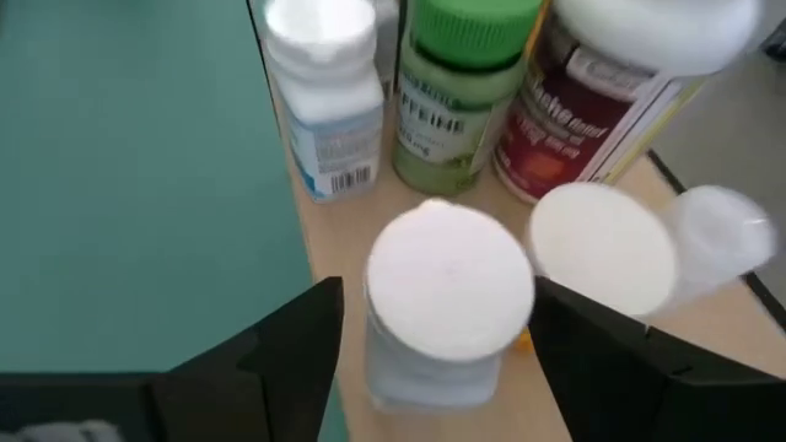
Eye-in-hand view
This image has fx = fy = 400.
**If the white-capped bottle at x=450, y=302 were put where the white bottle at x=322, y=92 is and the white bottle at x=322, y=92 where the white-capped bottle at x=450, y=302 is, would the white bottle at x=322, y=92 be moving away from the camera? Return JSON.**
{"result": "no"}

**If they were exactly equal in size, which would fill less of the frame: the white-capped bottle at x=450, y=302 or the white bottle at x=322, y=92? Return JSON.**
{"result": "the white bottle"}

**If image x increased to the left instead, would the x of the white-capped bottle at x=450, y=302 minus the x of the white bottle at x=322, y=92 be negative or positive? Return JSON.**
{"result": "negative"}

